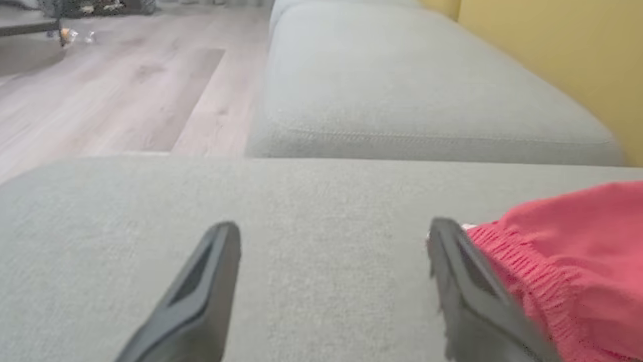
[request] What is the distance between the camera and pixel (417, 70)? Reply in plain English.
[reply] Pixel (417, 70) sits 0.851 m from the camera.
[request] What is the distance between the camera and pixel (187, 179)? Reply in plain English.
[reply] Pixel (187, 179) sits 0.450 m from the camera.
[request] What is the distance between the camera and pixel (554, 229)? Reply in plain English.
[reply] Pixel (554, 229) sits 0.297 m from the camera.
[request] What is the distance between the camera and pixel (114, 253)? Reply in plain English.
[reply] Pixel (114, 253) sits 0.344 m from the camera.
